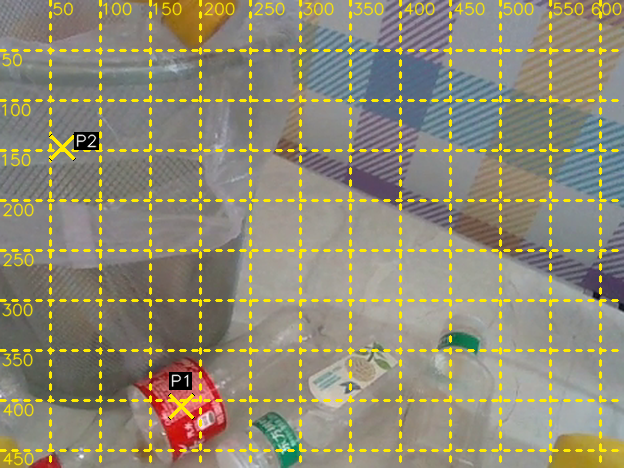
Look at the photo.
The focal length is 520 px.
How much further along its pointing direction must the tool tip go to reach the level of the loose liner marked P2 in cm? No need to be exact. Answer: Along where the gripper points, the separation between its tips and the loose liner marked P2 is 16 centimetres.
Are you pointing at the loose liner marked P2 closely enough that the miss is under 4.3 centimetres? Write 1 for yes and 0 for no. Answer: 0
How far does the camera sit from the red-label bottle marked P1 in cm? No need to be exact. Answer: The depth of the red-label bottle marked P1 is 35 centimetres.
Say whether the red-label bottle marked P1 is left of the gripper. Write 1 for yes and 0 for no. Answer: 1
